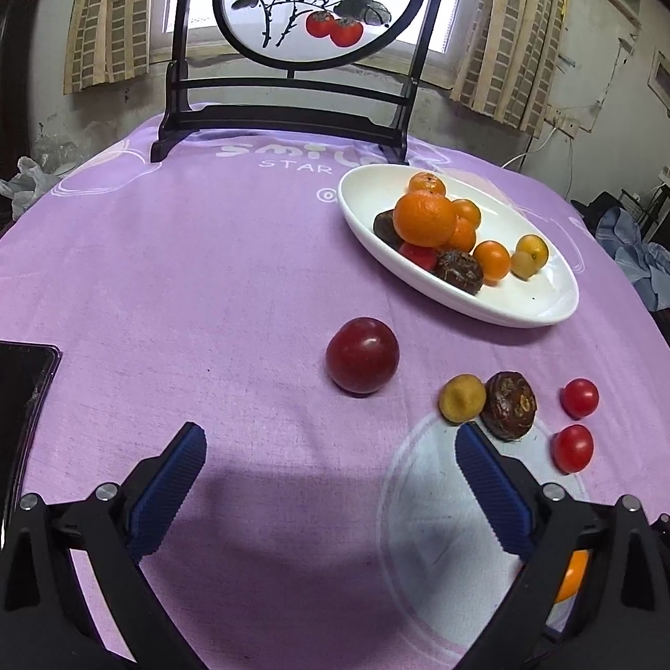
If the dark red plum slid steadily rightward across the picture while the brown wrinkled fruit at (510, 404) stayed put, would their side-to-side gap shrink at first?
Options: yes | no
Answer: yes
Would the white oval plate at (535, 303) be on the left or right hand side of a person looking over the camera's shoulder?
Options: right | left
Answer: right
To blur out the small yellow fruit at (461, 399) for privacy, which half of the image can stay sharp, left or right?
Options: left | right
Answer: left
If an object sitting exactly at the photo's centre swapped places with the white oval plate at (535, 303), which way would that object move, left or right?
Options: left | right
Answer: right
